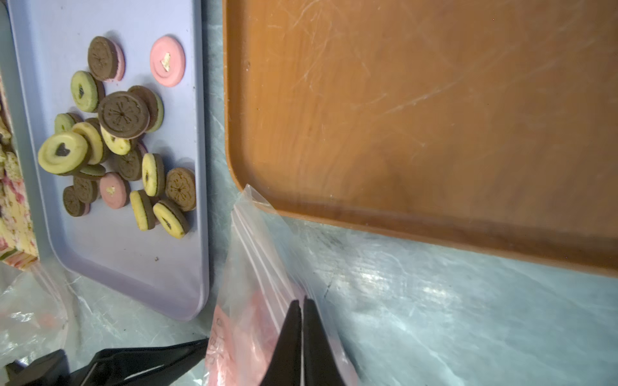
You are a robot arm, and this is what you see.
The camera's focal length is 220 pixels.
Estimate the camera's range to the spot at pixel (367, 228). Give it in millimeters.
It's 114 millimeters away.

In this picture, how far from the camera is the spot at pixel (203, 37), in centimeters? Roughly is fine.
15 centimeters from the camera.

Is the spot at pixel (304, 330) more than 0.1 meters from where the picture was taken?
No.

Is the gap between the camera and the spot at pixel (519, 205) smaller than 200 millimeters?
Yes.

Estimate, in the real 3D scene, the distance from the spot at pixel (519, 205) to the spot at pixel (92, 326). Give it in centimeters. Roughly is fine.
That's roughly 43 centimeters.

